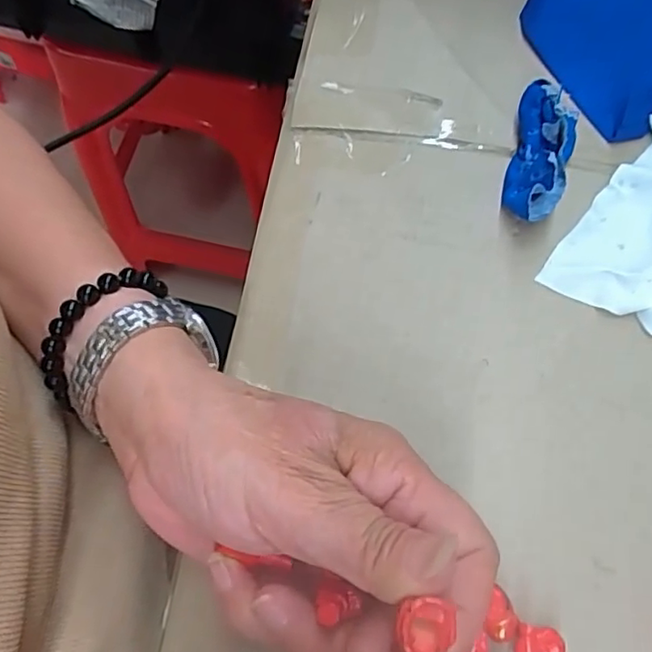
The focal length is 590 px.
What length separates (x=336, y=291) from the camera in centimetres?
27.9

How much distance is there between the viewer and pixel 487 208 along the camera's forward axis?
0.284 m

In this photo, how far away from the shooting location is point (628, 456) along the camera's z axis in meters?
0.243

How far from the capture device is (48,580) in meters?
0.225

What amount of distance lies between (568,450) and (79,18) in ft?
1.718

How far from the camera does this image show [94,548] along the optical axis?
0.825 ft

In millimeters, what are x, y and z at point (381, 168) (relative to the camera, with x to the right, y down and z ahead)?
(29, -80, 301)

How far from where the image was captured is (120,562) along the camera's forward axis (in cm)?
25.7

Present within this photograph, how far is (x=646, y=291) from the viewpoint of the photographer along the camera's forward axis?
0.257 meters

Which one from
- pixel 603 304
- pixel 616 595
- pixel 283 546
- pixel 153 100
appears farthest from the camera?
pixel 153 100

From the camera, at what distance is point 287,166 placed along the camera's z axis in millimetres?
312

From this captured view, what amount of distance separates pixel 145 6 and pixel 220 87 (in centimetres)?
14.9

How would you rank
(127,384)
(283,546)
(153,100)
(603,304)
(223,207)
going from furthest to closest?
(223,207) > (153,100) > (603,304) > (127,384) > (283,546)

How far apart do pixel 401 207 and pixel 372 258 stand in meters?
0.031

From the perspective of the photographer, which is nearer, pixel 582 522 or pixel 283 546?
pixel 283 546

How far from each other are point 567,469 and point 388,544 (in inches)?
4.55

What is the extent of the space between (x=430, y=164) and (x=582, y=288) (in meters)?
0.097

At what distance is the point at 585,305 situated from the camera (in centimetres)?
26.3

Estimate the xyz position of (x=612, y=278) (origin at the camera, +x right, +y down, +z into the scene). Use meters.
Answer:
(0.131, -0.022, 0.262)

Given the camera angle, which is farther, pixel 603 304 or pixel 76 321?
pixel 603 304

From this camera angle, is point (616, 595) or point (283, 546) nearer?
point (283, 546)

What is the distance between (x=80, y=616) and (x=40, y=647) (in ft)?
0.056

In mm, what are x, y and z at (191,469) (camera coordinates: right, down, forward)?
(-39, 42, 176)
